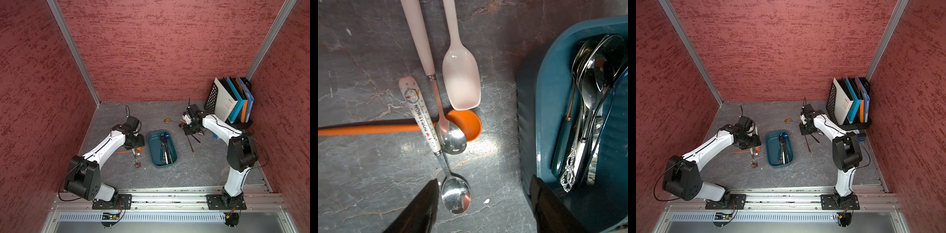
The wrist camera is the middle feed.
fingertip-to-orange plastic spoon at pixel (372, 128) distance ... 5.2 in
fingertip-to-pale pink plastic spoon at pixel (461, 83) displacement ... 1.0 in to the left / 1.6 in up / 3.3 in forward
the Doraemon-handled spoon at pixel (422, 113) from fingertips, gripper axes ... 2.5 in to the left / 0.7 in up / 2.3 in forward
distance camera to the pink-handled spoon at pixel (454, 141) ... 6.5 in
lateral gap from the gripper to the pink-handled spoon at pixel (454, 141) ... 1.4 in to the left
